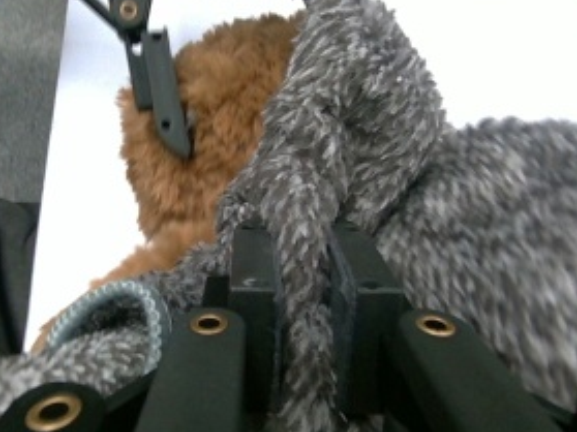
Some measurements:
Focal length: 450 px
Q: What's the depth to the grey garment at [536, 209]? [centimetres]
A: 9.4cm
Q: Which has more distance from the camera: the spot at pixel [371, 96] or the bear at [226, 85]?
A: the bear at [226, 85]
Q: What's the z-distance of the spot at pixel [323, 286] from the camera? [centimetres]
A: 8.9cm
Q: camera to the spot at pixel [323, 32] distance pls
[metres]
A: 0.103m
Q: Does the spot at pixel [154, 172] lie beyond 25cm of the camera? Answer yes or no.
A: no
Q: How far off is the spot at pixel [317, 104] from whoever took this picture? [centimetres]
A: 9.5cm
